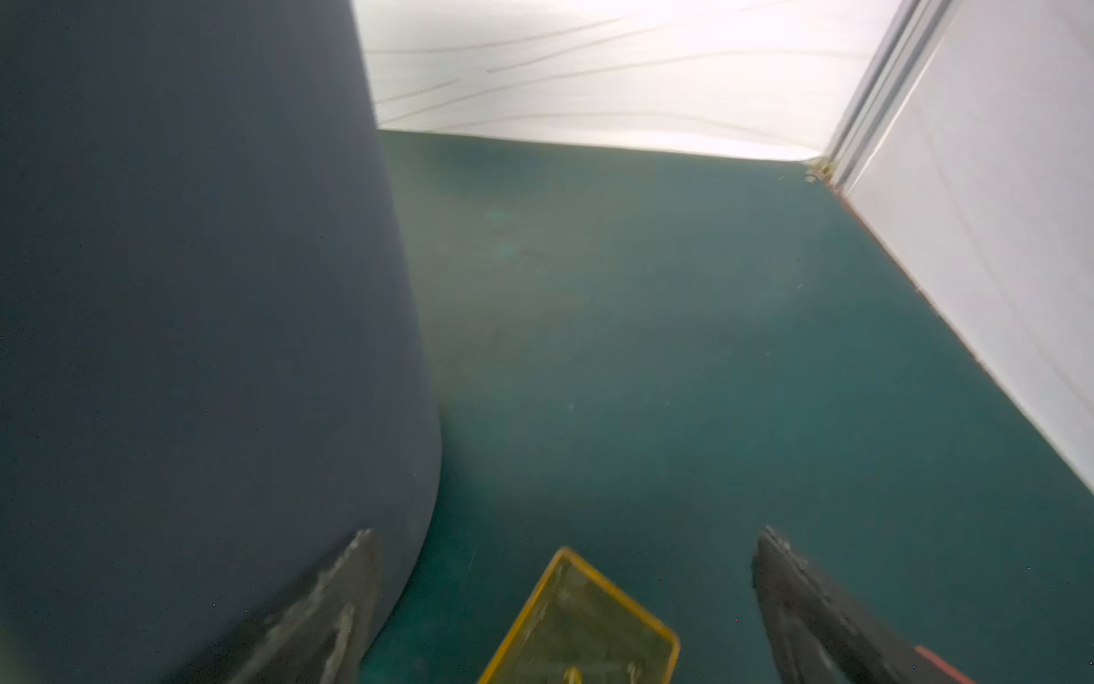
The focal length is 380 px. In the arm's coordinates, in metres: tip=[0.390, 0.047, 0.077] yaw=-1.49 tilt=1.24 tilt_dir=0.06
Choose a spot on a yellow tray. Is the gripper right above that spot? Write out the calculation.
Yellow tray: pixel (577, 622)
Going straight down, the gripper lands at: (553, 603)
Gap right in the image ≈ 0.008 m
Gap up in the image ≈ -0.005 m
Image right, in the arm's axes = (cos(yaw), sin(yaw)) = (cos(-1.49), sin(-1.49)) = (0.081, -0.997)
Image up, in the arm's axes = (-sin(yaw), cos(yaw)) = (0.997, 0.081)
Move = gap right · image right + gap up · image up = 0.008 · (0.081, -0.997) + (-0.005) · (0.997, 0.081) = (-0.004, -0.008) m
Goal = tip + move = (0.390, 0.047) + (-0.004, -0.008) = (0.386, 0.039) m
Distance to move = √((-0.004)² + (-0.008)²) = 0.009 m
Lined up (within 0.02 m)? 0.009 < 0.02, so yes
